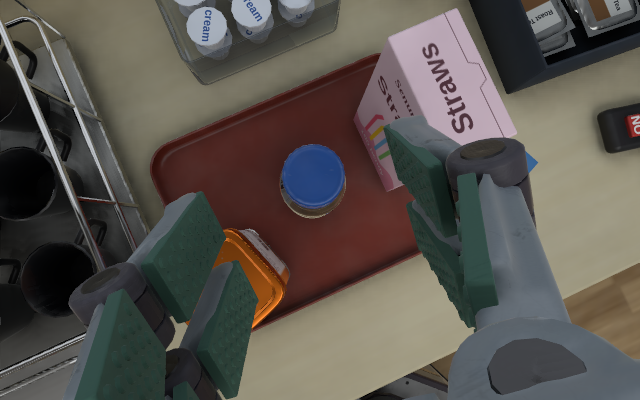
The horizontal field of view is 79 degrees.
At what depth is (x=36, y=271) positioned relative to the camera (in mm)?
355

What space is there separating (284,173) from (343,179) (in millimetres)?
45

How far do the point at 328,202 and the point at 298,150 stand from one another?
0.045 metres

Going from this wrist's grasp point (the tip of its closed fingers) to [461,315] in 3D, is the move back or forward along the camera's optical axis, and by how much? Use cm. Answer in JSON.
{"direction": "back", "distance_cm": 2.2}

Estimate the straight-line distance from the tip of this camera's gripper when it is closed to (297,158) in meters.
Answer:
0.171

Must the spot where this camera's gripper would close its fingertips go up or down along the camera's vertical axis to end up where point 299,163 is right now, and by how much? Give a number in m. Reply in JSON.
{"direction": "up", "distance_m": 0.041}

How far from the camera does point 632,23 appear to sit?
453mm

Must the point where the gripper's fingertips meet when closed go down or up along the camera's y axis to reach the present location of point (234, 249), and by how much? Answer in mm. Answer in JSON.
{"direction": "down", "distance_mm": 26}

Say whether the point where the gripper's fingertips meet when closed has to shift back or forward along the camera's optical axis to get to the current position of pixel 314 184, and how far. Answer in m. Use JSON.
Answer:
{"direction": "forward", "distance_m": 0.163}

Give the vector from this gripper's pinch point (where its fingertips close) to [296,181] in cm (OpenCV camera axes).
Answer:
(-1.7, -2.7, 16.3)

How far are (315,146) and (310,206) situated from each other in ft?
0.149

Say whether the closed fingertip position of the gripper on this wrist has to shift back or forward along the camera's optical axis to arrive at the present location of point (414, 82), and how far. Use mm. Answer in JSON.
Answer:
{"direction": "forward", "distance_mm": 115}

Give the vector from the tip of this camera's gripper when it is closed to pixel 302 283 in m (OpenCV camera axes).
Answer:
(-0.018, 0.078, 0.293)

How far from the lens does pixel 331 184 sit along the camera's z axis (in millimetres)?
292

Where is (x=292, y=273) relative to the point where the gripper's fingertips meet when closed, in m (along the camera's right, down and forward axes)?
(-0.029, 0.067, 0.293)

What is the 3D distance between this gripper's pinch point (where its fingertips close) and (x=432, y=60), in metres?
0.170

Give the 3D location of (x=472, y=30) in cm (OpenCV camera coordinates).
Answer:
(17.7, -19.7, 45.0)

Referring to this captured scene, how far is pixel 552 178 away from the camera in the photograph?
441mm

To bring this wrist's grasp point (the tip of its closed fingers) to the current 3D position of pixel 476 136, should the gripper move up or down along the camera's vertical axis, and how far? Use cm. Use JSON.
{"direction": "up", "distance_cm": 5.3}

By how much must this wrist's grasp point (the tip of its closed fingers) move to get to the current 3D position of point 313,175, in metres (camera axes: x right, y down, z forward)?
(-0.004, -0.032, 0.163)
